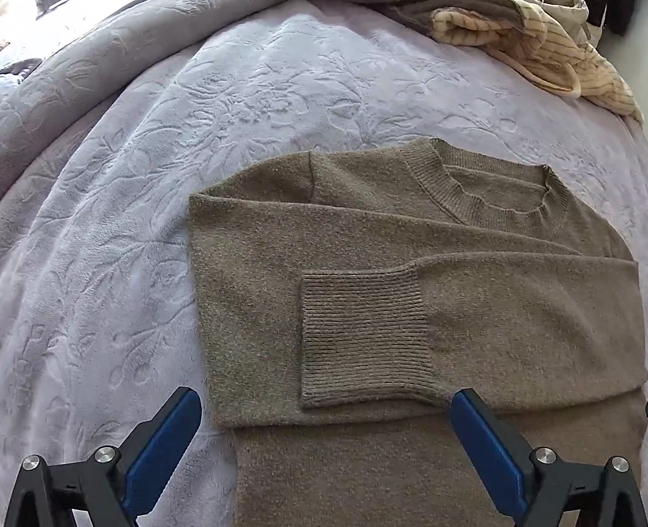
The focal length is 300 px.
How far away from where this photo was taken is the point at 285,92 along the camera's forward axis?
264mm

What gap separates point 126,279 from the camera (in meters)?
0.188

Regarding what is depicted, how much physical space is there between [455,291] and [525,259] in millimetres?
80

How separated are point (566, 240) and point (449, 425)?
220 millimetres

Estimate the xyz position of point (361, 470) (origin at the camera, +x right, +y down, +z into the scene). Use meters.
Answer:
(0.023, 0.122, 0.150)

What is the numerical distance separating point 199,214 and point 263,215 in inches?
1.89

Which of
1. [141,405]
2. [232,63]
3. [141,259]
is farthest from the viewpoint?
[232,63]

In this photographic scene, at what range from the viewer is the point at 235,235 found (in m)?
0.209

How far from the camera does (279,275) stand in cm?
19.7

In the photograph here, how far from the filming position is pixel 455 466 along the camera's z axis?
15.0 cm

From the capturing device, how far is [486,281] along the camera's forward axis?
19.8 centimetres

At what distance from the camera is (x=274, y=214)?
8.35 inches

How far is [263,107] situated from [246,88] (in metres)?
0.042

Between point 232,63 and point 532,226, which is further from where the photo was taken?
point 232,63

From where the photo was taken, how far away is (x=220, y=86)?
269mm

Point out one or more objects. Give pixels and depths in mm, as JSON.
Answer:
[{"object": "sweater", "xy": [372, 311], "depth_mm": 184}]

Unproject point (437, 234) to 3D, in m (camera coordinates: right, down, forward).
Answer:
(0.084, -0.023, 0.216)

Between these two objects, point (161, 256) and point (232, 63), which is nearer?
point (161, 256)
